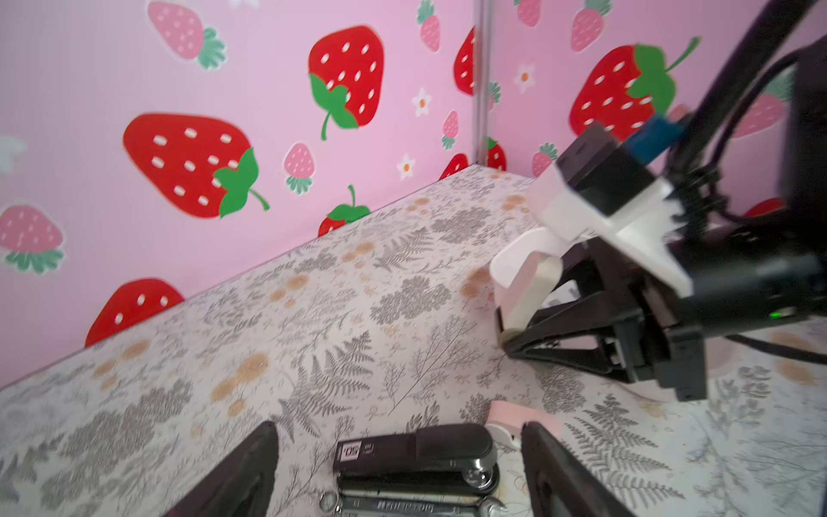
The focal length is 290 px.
**You're trying to reach the stapler near column 443, row 458. Move left or right?**
right

**Tell me the along-axis distance from the gripper's tips to the stapler near column 443, row 458. (in inches)**
3.3 in

**To aim the TCP right at the stapler near column 443, row 458, is that up or down in the image?**
down

